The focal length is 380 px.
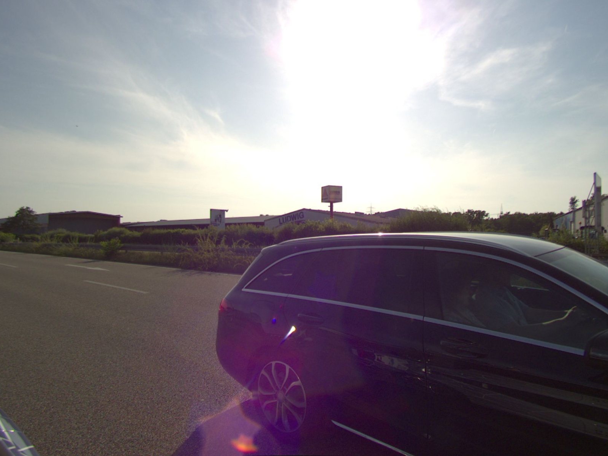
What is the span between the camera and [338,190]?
1954 inches

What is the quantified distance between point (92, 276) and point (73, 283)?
6.91 feet

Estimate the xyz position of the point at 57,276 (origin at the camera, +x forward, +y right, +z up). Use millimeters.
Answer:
(13522, -8888, -1679)

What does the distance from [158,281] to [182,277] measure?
1.00 m

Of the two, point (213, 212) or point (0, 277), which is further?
point (213, 212)

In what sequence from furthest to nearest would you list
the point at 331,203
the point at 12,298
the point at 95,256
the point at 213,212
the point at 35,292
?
the point at 213,212
the point at 331,203
the point at 95,256
the point at 35,292
the point at 12,298

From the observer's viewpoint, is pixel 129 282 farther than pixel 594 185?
No

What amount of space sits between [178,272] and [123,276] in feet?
6.09

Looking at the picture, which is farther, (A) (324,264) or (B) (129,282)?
(B) (129,282)

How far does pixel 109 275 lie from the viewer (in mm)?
13653

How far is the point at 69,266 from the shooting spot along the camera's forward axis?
17466 mm

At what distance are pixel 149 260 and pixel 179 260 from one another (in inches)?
80.3

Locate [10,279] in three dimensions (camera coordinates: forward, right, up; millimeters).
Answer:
(12603, -9904, -1689)

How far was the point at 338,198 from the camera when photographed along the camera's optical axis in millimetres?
49588

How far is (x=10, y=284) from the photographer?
11.4 metres

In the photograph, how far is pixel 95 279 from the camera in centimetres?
1233

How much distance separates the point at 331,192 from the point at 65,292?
4115cm

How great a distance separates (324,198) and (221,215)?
2741 cm

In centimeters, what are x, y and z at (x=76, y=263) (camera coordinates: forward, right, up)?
(1926, -1170, -177)

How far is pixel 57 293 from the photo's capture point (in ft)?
31.4

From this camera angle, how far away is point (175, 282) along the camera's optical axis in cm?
1120

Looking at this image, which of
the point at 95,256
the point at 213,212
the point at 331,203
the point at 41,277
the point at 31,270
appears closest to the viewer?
the point at 41,277

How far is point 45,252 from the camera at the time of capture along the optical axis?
28.0m
